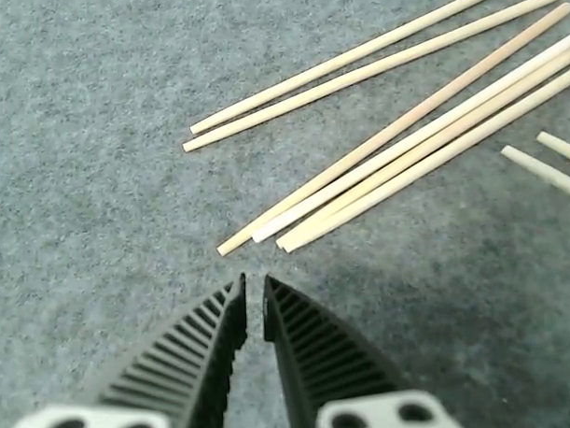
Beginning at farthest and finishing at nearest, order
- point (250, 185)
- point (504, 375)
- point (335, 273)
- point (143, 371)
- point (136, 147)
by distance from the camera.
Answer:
point (136, 147)
point (250, 185)
point (335, 273)
point (504, 375)
point (143, 371)

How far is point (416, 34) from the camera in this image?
0.203m

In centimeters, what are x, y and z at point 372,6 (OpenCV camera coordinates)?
(4.5, -10.6, 21.6)

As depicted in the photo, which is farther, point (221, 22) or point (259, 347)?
point (221, 22)

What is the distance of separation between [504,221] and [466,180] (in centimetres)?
2.1

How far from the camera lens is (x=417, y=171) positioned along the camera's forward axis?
0.571ft

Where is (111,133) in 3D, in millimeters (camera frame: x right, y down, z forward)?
(-91, -42, 220)

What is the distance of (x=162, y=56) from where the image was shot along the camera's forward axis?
234mm

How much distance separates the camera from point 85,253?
19.5 centimetres

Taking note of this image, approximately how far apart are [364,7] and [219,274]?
6.02 inches

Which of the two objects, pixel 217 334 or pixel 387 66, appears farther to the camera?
pixel 387 66

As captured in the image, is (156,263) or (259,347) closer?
(259,347)

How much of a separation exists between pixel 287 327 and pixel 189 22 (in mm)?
200

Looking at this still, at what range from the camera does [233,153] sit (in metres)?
0.199

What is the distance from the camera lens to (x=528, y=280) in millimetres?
152

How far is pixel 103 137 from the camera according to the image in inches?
8.66

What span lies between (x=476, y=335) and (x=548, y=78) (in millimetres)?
114

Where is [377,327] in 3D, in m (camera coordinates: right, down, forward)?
(0.034, 0.042, 0.156)

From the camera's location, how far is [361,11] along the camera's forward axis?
0.217m

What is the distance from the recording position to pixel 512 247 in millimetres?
157

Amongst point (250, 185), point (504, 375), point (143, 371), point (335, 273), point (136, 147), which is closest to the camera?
point (143, 371)

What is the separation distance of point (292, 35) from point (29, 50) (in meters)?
0.168

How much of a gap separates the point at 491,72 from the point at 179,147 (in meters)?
0.147
